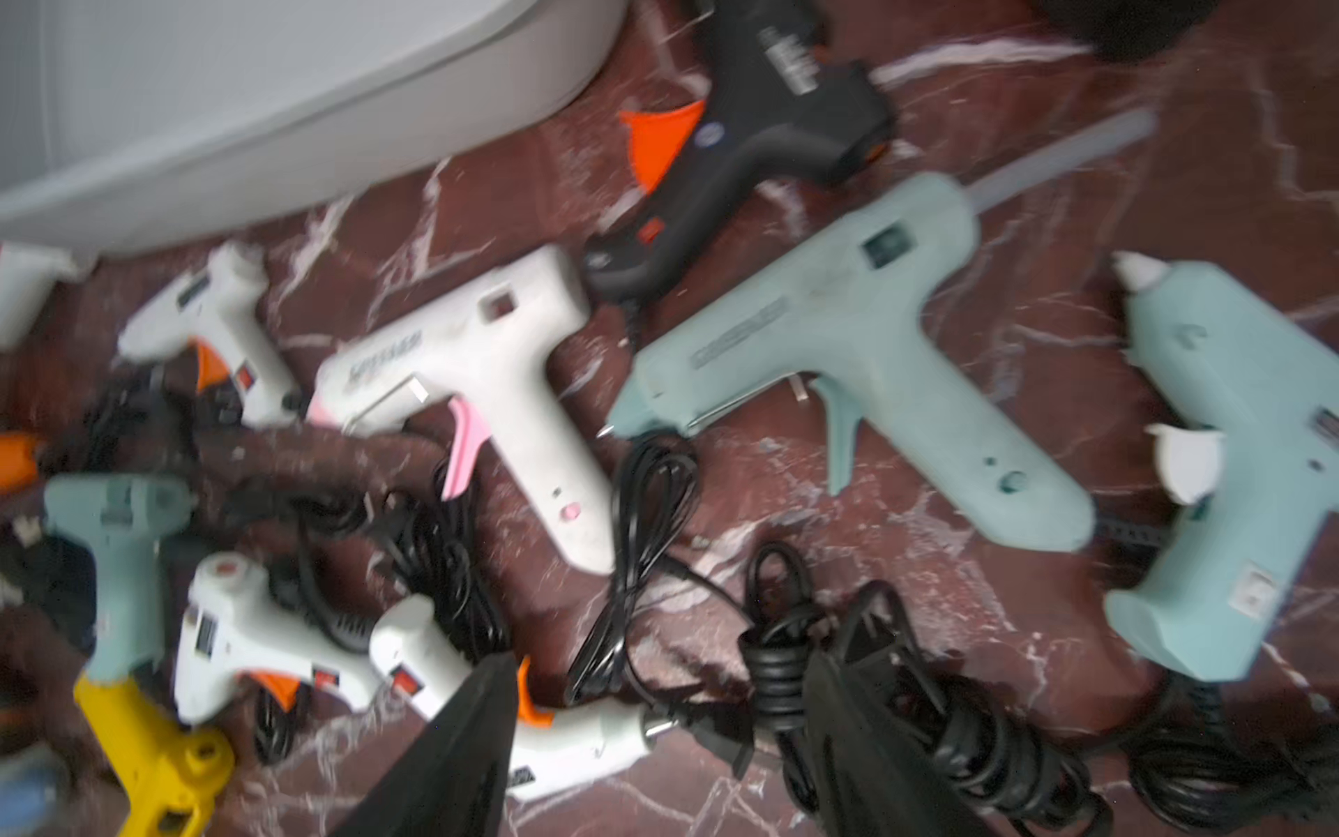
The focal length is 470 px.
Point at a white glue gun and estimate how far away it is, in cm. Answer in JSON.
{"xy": [202, 312], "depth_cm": 28.6}
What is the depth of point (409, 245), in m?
0.277
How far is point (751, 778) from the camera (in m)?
0.221
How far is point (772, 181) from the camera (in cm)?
22.8
